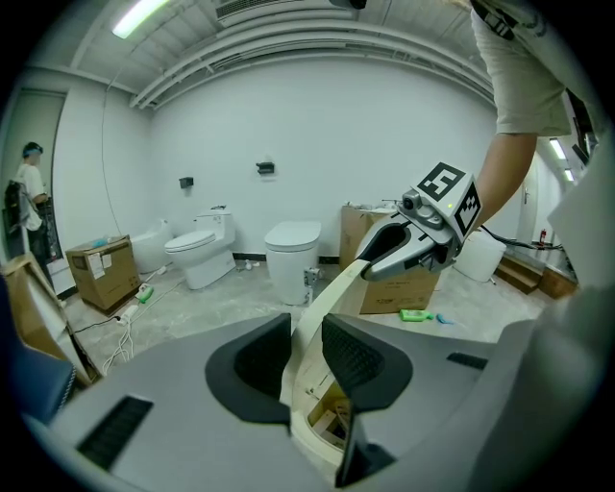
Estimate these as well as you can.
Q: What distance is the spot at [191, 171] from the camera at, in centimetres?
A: The camera is 157 centimetres from the spot at [191, 171].
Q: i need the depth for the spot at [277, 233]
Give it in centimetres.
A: About 108 centimetres.
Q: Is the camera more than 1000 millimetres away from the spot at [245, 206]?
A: yes
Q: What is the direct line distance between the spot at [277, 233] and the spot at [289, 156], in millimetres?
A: About 967 millimetres.
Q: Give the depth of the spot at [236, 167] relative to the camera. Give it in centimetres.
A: About 153 centimetres from the camera.
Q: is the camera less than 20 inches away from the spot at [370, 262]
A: yes
